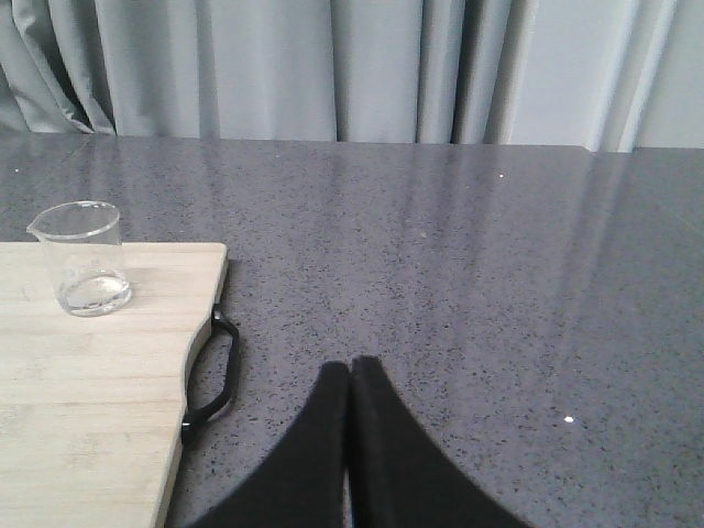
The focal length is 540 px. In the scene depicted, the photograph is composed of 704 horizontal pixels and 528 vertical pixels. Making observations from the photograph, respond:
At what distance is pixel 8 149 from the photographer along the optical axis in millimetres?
667

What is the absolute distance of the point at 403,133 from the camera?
0.757 m

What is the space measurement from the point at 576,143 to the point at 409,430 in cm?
78.0

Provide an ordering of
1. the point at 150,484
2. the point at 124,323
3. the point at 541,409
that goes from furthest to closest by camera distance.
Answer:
the point at 124,323 > the point at 541,409 > the point at 150,484

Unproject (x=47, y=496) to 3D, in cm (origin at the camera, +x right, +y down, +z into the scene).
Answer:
(-14.1, 11.2, 24.8)

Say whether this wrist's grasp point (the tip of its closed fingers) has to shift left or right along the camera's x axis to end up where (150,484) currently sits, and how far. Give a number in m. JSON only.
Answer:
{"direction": "left", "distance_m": 0.096}

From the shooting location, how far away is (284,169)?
2.134 feet

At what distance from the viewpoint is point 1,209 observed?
0.523 m

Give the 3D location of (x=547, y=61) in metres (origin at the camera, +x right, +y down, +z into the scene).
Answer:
(0.255, -0.254, 0.722)

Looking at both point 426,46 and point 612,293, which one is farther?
point 426,46

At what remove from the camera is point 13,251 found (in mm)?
419

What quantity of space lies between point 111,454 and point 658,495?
275mm

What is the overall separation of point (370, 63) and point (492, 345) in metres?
0.472

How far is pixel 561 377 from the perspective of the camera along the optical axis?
13.75 inches

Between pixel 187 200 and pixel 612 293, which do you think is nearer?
pixel 612 293

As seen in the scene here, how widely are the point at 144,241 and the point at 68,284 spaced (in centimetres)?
14.7

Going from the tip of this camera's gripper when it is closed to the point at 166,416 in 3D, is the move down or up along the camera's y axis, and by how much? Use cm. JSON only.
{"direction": "down", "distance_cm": 5.4}

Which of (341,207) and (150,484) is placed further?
(341,207)

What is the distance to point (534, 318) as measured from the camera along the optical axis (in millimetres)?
405

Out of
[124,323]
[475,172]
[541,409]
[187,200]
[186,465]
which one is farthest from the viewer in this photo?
[475,172]

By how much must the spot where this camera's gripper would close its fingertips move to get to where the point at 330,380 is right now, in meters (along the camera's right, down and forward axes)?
(-0.005, -0.007, -0.015)

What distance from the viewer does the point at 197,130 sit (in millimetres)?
750

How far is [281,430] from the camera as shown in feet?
0.988

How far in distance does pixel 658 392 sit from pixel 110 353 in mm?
338

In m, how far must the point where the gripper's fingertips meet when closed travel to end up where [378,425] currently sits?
0.031

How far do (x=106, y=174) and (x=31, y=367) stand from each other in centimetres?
35.4

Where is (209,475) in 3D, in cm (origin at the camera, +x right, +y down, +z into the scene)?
(-7.4, 11.3, 27.4)
